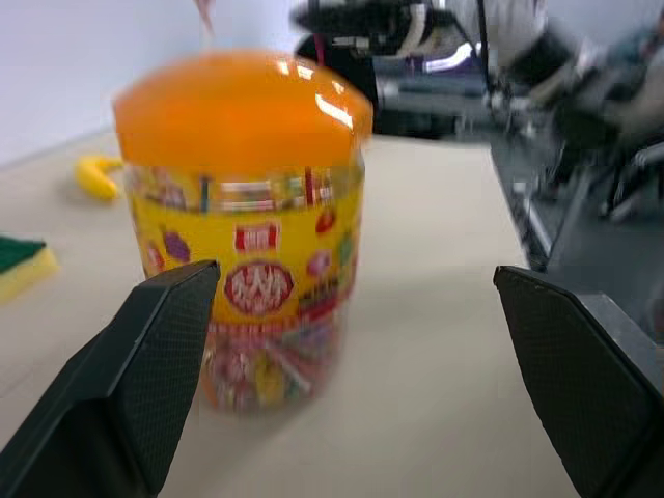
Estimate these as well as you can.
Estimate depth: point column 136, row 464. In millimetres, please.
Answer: 62 millimetres
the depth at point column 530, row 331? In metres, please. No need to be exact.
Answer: 0.08 metres
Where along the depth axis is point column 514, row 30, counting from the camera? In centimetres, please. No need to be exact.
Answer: 36 centimetres
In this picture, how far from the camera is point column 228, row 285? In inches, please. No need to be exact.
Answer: 7 inches
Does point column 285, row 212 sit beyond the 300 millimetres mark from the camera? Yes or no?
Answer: No
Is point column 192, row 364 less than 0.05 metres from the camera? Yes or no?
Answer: No
